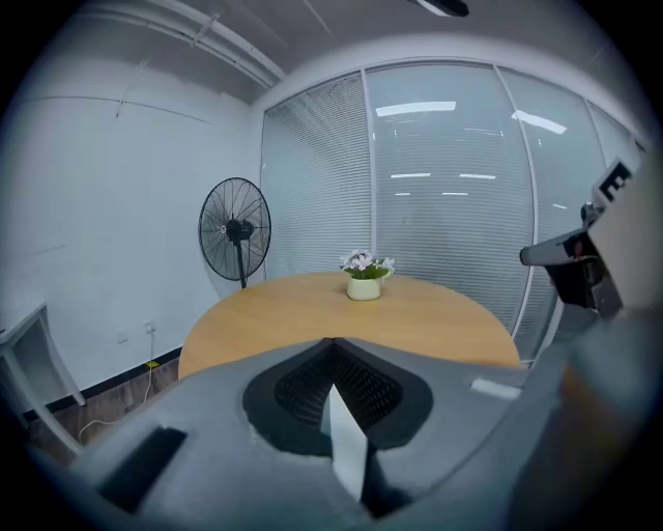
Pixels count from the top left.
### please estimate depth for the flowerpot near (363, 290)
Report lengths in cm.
54.7 centimeters

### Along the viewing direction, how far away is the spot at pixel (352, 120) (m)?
0.920 meters

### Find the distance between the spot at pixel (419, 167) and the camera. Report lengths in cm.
82.0 centimeters

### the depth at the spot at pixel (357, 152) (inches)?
37.8 inches

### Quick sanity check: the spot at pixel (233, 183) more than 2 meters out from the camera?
nope

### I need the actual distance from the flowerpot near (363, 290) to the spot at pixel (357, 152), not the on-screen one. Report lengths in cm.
96.4 centimeters

